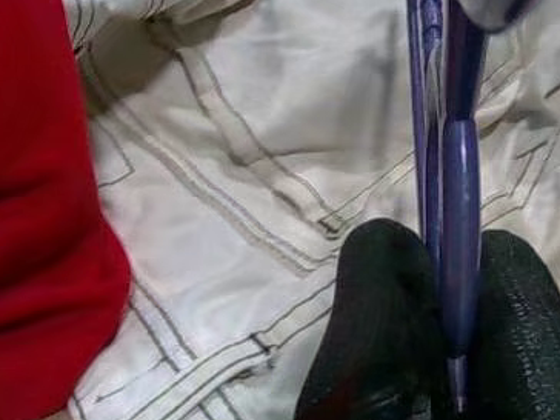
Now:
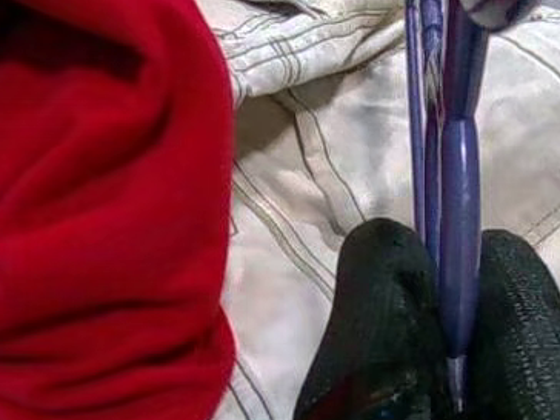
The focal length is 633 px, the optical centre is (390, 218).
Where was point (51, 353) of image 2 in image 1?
out of view
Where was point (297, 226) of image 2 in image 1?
[195, 161]
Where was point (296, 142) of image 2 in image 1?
[185, 82]
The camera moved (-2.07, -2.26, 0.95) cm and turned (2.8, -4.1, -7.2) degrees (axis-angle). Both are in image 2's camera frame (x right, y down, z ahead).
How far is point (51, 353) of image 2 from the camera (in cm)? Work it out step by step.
Match in image 1: out of view, so can't triangulate
Depth by eye ≈ 15.7 cm
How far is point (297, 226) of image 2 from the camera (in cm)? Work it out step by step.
Match in image 1: (195, 161)
Lens distortion: small
Corrected for the turn = (195, 161) rotated by (-2.8, 4.1, 7.2) degrees = (251, 172)
Parallax in y = 172 - 226 = -54 px
Pixels from centre = 172 - 218 = -46 px
Depth = (focal length * move down - pixels from centre * move ahead) / parallax = (633 * (-2.26) - (-46) * 0.95) / (-54) = (-1430.58 - (-43.7)) / (-54) = -1386.88 / (-54) = 25.7 cm
